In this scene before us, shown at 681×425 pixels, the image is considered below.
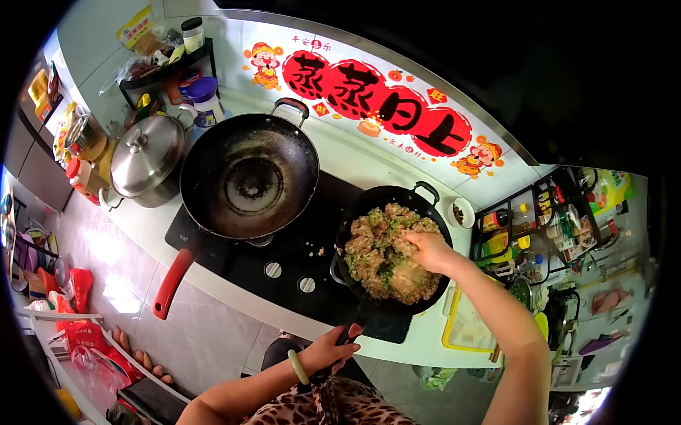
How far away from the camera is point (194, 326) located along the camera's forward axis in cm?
97.5

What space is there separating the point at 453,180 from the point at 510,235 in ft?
0.924

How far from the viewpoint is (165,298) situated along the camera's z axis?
0.278m

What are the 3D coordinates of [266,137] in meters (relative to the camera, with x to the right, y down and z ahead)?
(-0.175, -0.199, 0.549)

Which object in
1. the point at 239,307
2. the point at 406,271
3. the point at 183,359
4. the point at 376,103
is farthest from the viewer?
the point at 183,359

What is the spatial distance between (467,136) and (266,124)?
1.804 ft

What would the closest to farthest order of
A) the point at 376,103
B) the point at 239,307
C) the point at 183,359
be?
the point at 239,307
the point at 376,103
the point at 183,359

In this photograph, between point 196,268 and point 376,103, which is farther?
point 376,103

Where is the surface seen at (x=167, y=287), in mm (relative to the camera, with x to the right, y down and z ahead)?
(-289, 134, 285)

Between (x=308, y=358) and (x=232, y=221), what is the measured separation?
0.343 meters

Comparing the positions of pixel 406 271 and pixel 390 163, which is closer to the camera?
pixel 406 271

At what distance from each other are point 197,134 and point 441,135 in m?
0.762

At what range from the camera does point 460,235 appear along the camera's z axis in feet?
2.421

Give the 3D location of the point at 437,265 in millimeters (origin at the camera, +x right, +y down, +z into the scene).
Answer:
(187, 95, 343)

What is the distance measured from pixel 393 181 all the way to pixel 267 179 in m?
0.405

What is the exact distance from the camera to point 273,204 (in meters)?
0.525

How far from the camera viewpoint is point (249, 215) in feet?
1.663

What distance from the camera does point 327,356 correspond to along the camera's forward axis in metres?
0.326

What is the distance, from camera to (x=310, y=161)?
52.5 cm

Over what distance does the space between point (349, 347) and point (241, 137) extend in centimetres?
56.2

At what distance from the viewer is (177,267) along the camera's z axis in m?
0.305

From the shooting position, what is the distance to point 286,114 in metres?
0.654
